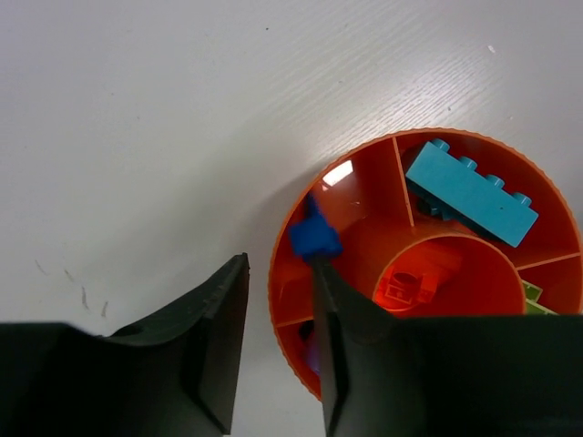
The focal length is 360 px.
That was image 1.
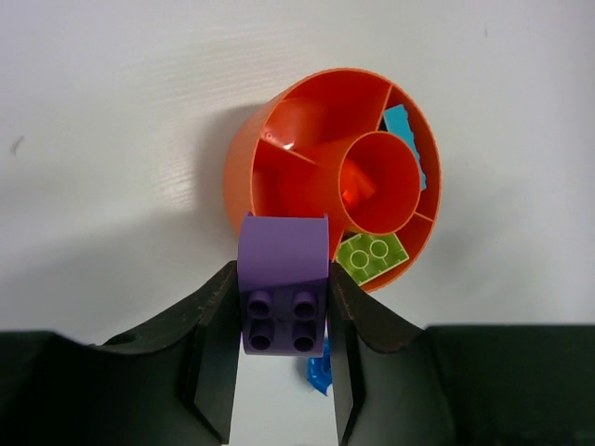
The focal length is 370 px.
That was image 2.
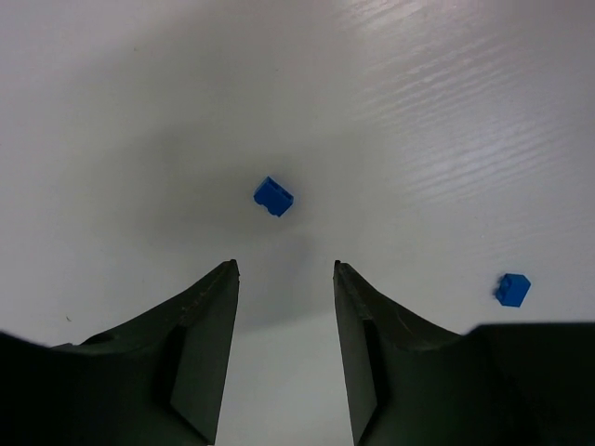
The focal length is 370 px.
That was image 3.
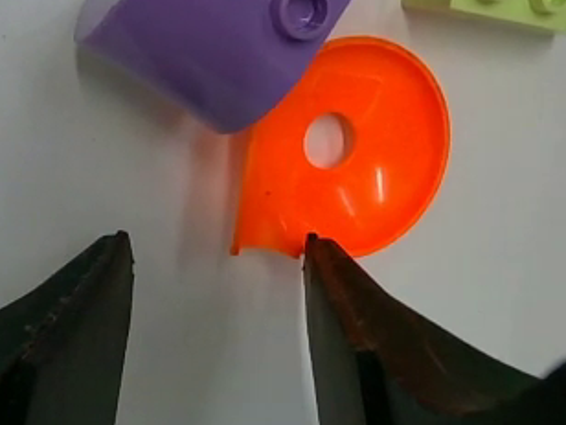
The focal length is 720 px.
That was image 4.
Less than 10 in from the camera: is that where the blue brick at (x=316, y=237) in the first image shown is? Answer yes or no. Yes.
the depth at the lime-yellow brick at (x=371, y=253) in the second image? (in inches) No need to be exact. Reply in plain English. About 10 in.
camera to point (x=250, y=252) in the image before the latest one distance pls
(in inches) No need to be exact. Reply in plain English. I'd estimate 7 in.
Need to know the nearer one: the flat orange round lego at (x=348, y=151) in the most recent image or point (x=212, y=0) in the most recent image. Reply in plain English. Point (x=212, y=0) in the most recent image is closer to the camera.
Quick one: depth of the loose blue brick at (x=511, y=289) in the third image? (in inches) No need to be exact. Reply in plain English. The depth is 7 in.
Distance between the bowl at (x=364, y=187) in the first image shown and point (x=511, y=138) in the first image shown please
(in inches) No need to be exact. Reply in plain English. Roughly 5 in.
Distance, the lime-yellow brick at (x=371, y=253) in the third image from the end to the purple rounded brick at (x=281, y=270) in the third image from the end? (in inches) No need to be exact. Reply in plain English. My estimate is 5 in.
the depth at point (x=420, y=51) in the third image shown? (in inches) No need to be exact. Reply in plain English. I'd estimate 6 in.
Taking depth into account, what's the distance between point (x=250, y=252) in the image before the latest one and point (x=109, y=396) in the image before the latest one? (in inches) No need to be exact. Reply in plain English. It comes to 5 in.
